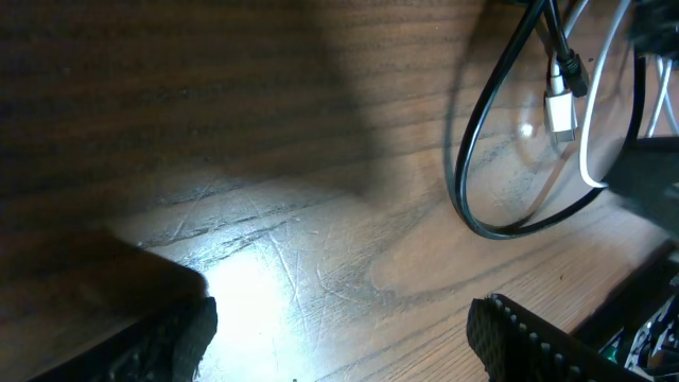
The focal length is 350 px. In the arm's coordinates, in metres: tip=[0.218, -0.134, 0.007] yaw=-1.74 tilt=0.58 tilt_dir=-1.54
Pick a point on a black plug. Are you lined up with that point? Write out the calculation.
Black plug: at (574, 72)
Going straight down, the gripper lands at: (302, 274)
Offset right in the image ≈ 0.119 m
Offset up in the image ≈ 0.063 m
Image right, in the arm's axes = (cos(yaw), sin(yaw)) = (cos(-1.74), sin(-1.74)) = (-0.168, -0.986)
Image up, in the arm's axes = (-sin(yaw), cos(yaw)) = (0.986, -0.168)
Move = offset right × image right + offset up × image up = 0.119 × (-0.168, -0.986) + 0.063 × (0.986, -0.168) = (0.042, -0.128) m
Goal = tip + move = (0.218, -0.134) + (0.042, -0.128) = (0.260, -0.262) m
Distance to move = √(0.042² + (-0.128)²) = 0.135 m
Lined up (within 0.02 m)? 0.135 ≥ 0.02, so no
